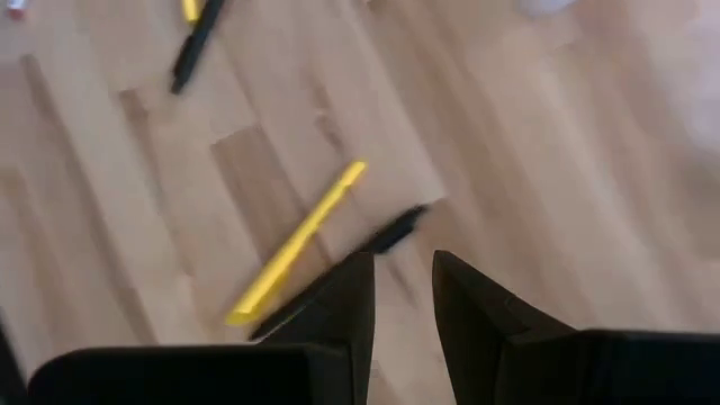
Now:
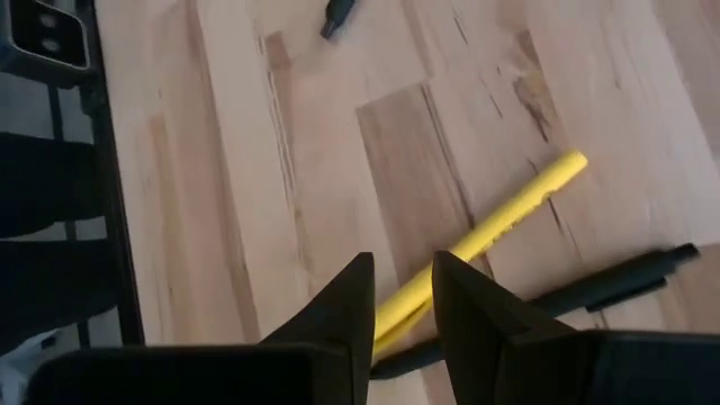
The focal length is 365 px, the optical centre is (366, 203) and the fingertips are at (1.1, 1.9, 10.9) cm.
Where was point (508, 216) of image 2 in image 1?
[326, 205]
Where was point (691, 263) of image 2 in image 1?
[425, 214]
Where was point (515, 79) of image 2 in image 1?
[320, 117]
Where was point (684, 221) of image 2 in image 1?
[419, 191]
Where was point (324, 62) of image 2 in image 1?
[176, 113]
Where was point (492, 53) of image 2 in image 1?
[302, 101]
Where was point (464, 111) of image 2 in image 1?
[288, 141]
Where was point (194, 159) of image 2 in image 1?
[61, 205]
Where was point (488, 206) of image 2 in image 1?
[313, 201]
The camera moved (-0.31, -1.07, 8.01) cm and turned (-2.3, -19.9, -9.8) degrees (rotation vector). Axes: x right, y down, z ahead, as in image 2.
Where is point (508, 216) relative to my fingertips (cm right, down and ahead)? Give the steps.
Match in image 1: (326, 205)
Lens distortion: small
With the camera's turn undone = (326, 205) rotated by (2.3, 19.9, 9.8) degrees = (456, 194)
Parallax in x = 456 - 508 = -52 px
Pixels from centre = 456 - 366 = 90 px
Depth = (focal length × move right - pixels from centre × move ahead) / parallax = (365 × (-0.31) - 90 × 8.01) / (-52) = (-113.15 - 720.9) / (-52) = -834.05 / (-52) = 16.0 cm
Right of the camera = (x - centre x) × depth / focal length = (508 - 366) × 16.0 / 365 = 6.2 cm
Down from the camera = (y - centre y) × depth / focal length = (216 - 203) × 16.0 / 365 = 0.6 cm
From the fingertips = (right, down, depth) - fingertips = (6.2, 0.6, 16.0) - (1.1, 1.9, 10.9) = (5.1, -1.3, 5.1) cm
Would closing now pinch that exact spot? no
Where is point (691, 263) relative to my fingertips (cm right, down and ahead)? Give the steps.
Match in image 1: (425, 214)
Lens distortion: small
With the camera's turn undone = (425, 214) rotated by (2.3, 19.9, 9.8) degrees = (566, 223)
Parallax in x = 566 - 691 = -125 px
Pixels from centre = 566 - 366 = 200 px
Depth = (focal length × move right - pixels from centre × move ahead) / parallax = (365 × (-0.31) - 200 × 8.01) / (-125) = (-113.15 - 1602) / (-125) = -1715.15 / (-125) = 13.7 cm
Right of the camera ≈ 12.4 cm
Down from the camera ≈ 2.3 cm
From the fingertips = (right, down, depth) - fingertips = (12.4, 2.3, 13.7) - (1.1, 1.9, 10.9) = (11.3, 0.4, 2.8) cm
Would closing now pinch that exact spot? no
